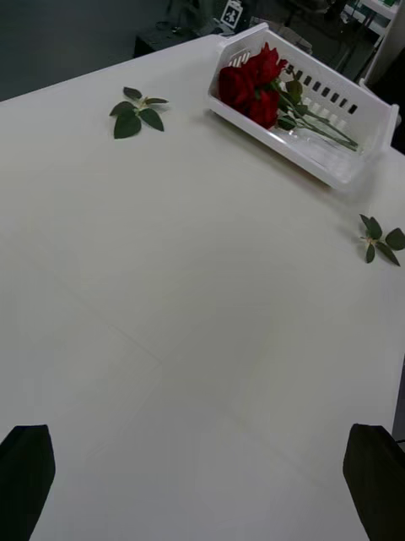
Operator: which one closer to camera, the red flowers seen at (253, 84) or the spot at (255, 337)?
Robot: the spot at (255, 337)
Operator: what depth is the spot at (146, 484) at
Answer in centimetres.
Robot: 30.0 centimetres
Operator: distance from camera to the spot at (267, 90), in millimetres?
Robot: 688 millimetres
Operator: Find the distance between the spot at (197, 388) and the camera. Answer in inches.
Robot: 14.3 inches
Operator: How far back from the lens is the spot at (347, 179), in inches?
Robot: 25.6 inches
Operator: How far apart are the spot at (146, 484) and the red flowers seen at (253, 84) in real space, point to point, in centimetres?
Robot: 67.5 centimetres
